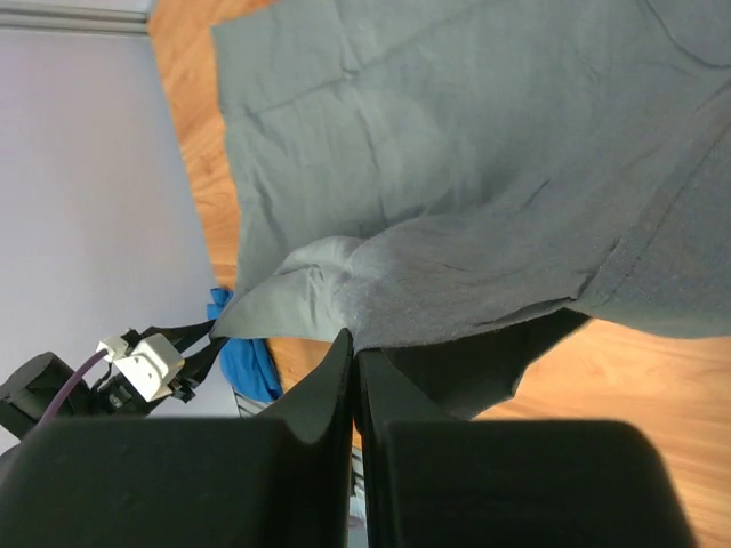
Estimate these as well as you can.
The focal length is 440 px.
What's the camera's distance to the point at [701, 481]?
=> 10.6in.
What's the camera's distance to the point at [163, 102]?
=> 33.2in.
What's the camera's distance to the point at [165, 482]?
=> 1.2in.
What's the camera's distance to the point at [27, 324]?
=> 28.3in.
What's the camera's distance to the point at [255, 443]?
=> 1.3in.
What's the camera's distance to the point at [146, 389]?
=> 16.8in.
